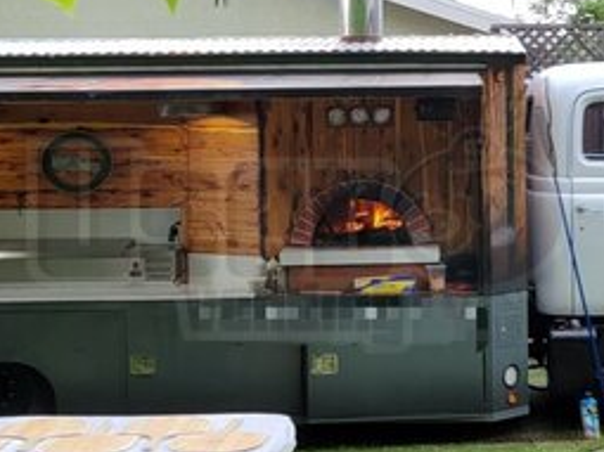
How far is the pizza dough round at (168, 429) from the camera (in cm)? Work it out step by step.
Edges: (126, 431), (211, 426)
Actual size ≈ 24.2 cm
Apparent size = sqrt((211 - 126)^2 + (431 - 426)^2) = 85 px
Focal length ≈ 1170 px
Distance from the camera = focal length * actual size / apparent size = 1170 * 24.2 / 85 = 333.1 cm
